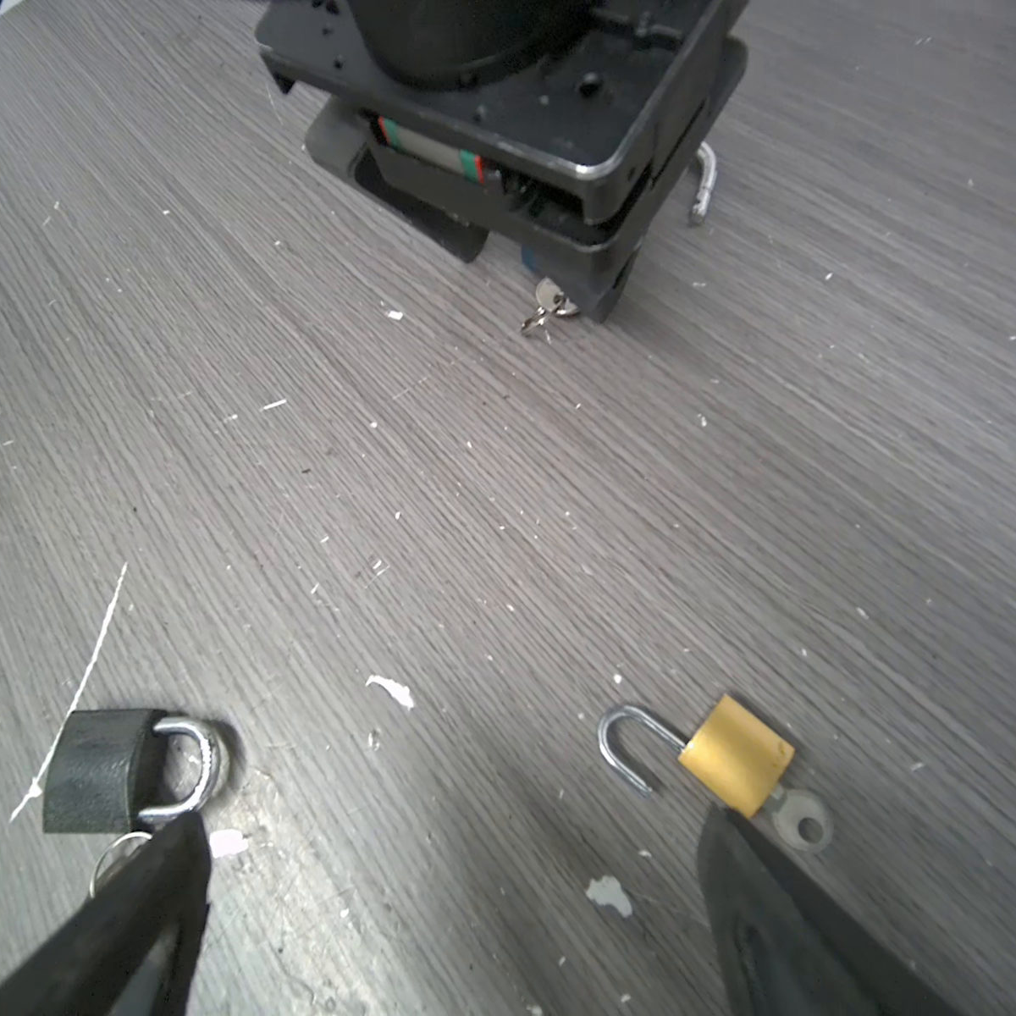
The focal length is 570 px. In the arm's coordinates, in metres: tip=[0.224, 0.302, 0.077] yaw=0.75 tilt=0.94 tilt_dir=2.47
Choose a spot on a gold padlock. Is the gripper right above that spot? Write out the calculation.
Gold padlock: at (735, 756)
Going straight down, the gripper lands at: (501, 828)
Gap right in the picture: about 0.060 m
Gap up in the picture: about 0.014 m
Picture right, in the arm's axes = (cos(yaw), sin(yaw)) = (cos(0.75), sin(0.75)) = (0.732, 0.682)
Picture up, in the arm's axes = (-sin(yaw), cos(yaw)) = (-0.682, 0.732)
Move = gap right * picture right + gap up * picture up = 0.060 * (0.732, 0.682) + 0.014 * (-0.682, 0.732) = (0.034, 0.051) m
Target = tip + move = (0.224, 0.302) + (0.034, 0.051) = (0.258, 0.353) m
Length of the move = sqrt(0.034^2 + 0.051^2) = 0.061 m
Lined up (within 0.02 m)? 0.061 >= 0.02, so no
